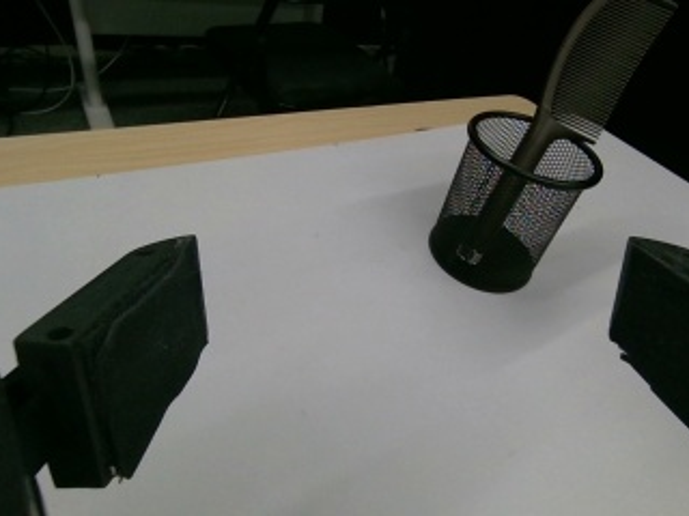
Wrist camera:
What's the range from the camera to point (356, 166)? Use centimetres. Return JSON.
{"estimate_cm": 42.2}

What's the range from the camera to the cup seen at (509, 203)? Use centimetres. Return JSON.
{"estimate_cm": 28.3}

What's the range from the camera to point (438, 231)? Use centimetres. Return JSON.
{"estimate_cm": 34.2}

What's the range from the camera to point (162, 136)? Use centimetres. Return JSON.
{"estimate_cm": 43.5}

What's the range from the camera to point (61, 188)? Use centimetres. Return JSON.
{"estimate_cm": 33.2}

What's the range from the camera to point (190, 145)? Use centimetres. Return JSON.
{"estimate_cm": 43.3}

